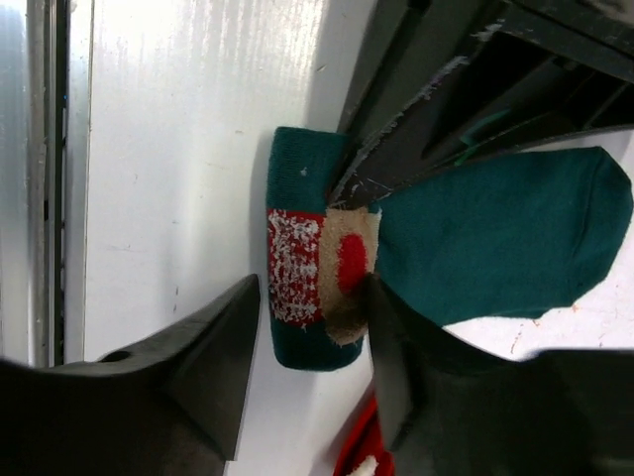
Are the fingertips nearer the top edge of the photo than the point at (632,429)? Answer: Yes
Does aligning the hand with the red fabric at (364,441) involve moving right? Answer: Yes
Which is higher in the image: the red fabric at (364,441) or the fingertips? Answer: The fingertips
